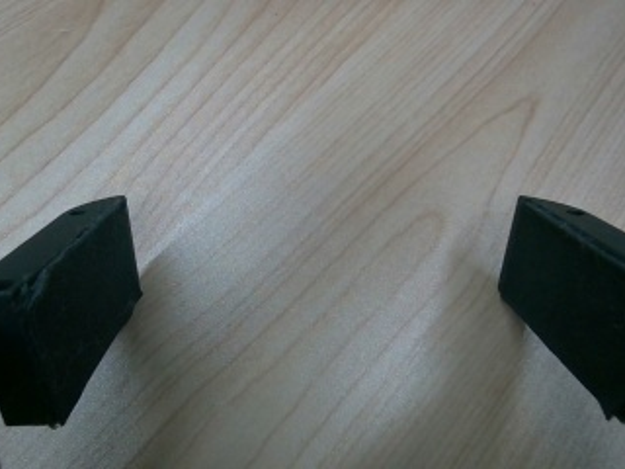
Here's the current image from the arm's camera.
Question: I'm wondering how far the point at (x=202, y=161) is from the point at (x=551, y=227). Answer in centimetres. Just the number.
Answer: 8.3

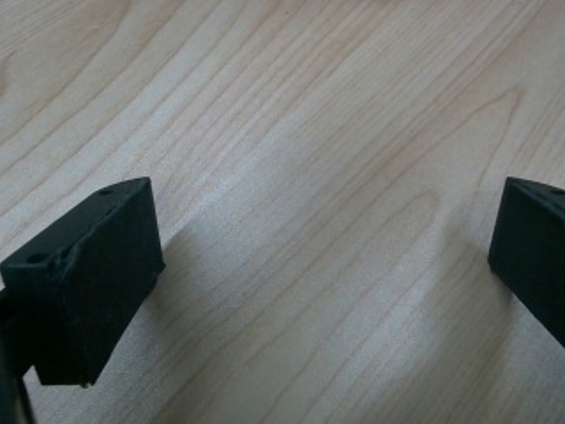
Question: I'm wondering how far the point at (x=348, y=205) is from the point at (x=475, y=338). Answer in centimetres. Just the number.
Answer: 4.6

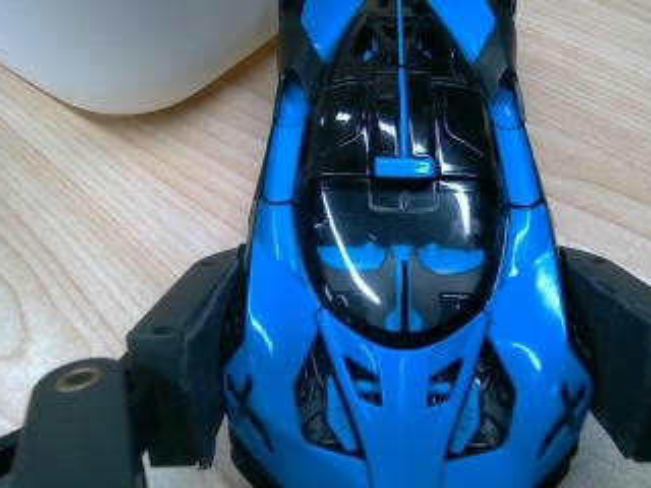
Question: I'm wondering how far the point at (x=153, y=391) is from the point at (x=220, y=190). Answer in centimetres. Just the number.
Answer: 8.0

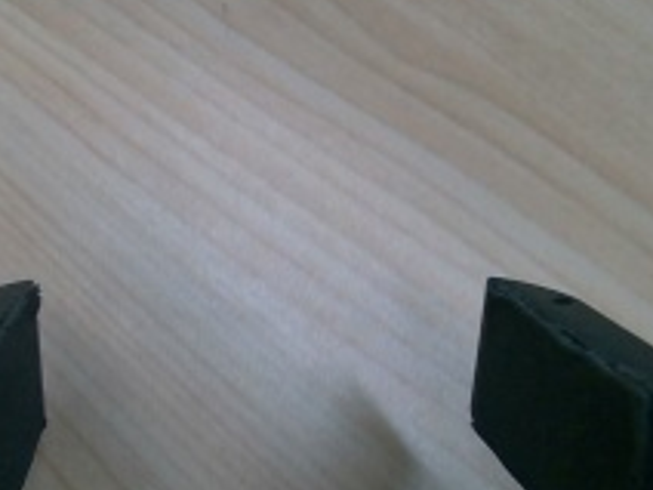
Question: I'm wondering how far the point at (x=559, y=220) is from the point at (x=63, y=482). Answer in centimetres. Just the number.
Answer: 11.5

